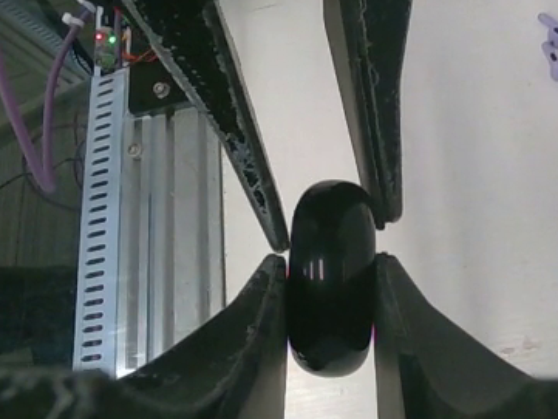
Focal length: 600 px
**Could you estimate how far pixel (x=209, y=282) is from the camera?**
0.458 m

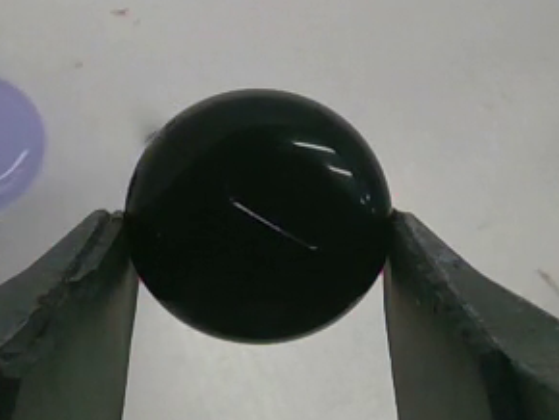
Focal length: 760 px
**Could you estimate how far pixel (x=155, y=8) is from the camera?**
0.297 m

